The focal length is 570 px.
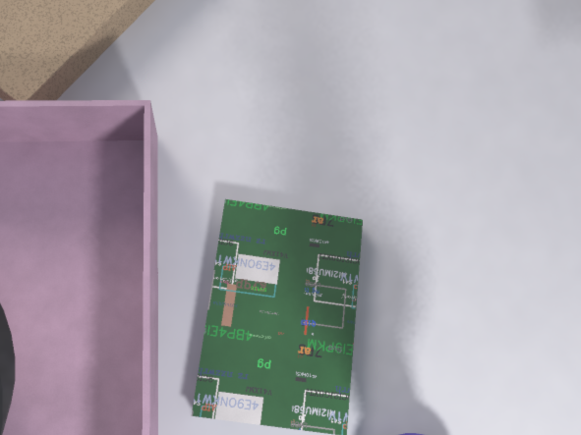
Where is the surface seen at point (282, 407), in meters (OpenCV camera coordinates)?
(-0.007, 0.161, 0.484)

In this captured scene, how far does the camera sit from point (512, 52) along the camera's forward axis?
641 mm

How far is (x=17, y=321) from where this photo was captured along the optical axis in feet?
1.593

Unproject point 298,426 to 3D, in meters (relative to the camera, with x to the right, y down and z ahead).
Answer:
(0.006, 0.176, 0.481)

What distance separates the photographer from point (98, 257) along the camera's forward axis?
20.11 inches

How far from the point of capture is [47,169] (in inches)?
20.77

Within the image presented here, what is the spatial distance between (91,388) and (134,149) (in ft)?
0.728

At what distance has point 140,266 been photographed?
514 millimetres

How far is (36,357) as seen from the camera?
48.0cm

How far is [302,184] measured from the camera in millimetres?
562

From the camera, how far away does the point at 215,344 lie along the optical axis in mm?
491

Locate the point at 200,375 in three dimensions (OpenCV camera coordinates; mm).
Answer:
(-77, 134, 481)

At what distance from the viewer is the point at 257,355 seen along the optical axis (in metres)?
0.493
